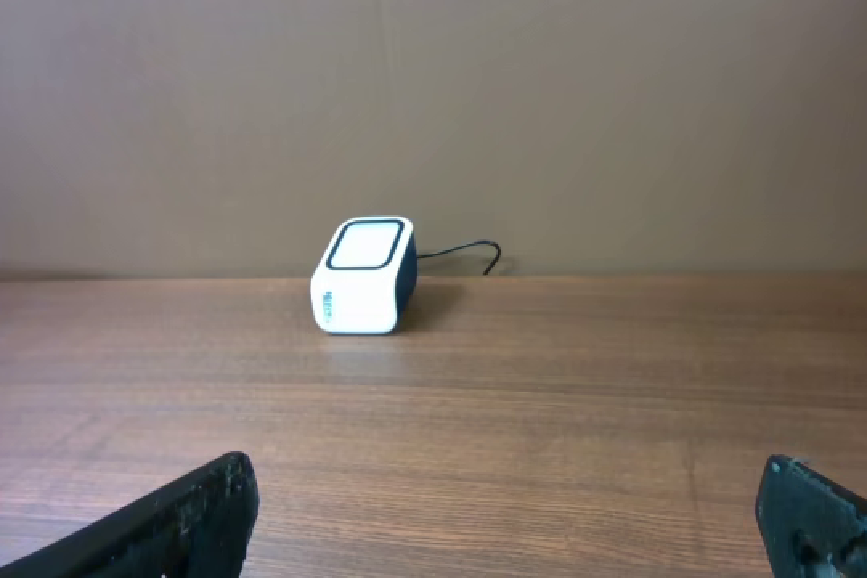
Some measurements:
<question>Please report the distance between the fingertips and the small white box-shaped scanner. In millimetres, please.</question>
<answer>442 mm</answer>
